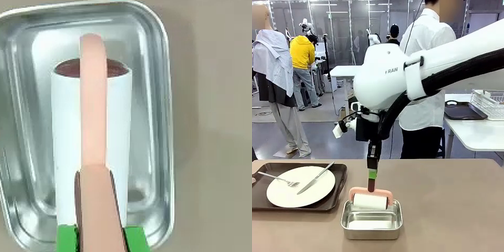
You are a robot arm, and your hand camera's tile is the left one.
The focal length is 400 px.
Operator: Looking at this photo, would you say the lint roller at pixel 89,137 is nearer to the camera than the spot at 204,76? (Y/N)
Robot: Y
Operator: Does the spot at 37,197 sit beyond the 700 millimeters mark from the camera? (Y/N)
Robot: N
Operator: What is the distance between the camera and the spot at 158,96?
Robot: Around 29.5 centimeters
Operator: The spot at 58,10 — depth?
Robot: Around 27.0 centimeters
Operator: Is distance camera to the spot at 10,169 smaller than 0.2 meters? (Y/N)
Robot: N
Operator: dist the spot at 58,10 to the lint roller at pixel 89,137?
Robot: Around 12.5 centimeters
